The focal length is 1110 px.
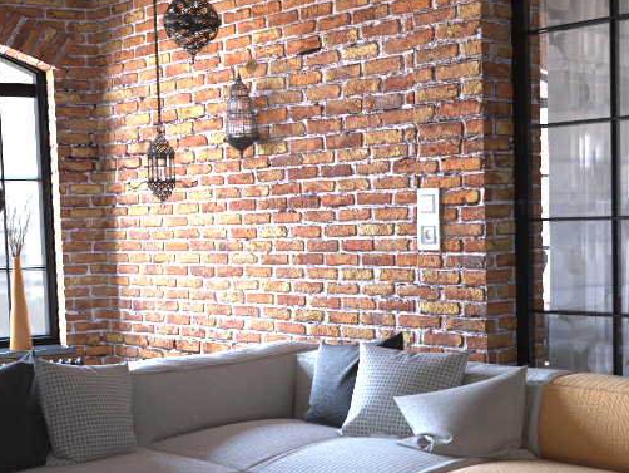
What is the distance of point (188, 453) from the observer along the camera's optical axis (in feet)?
13.5

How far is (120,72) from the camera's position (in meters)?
6.44

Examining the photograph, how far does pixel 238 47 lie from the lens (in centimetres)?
561

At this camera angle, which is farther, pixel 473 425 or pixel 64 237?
pixel 64 237

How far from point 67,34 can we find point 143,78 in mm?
642

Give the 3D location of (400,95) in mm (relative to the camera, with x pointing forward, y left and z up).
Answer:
(4769, -368, 596)

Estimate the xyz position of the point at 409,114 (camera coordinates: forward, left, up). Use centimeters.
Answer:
(473, -40, 51)

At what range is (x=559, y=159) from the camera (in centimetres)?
439

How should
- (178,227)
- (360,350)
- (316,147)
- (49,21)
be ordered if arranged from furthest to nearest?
(49,21) → (178,227) → (316,147) → (360,350)

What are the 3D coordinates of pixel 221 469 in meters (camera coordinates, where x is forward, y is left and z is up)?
(3.79, 0.32, -0.80)

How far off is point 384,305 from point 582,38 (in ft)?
4.66

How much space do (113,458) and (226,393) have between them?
0.74 m

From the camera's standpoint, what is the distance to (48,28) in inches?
257

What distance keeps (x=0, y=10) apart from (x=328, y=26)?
7.41 feet

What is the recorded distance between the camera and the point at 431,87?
15.2ft

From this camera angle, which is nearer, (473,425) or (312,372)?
(473,425)

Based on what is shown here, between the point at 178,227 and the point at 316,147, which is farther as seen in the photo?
the point at 178,227

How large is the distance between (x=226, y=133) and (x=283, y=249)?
63cm

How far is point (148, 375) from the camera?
4399mm

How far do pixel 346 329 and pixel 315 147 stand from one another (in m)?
0.85

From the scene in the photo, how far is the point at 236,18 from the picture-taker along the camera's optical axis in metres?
5.62

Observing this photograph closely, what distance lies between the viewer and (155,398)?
172 inches

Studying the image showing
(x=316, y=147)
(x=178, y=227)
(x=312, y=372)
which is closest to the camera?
(x=312, y=372)
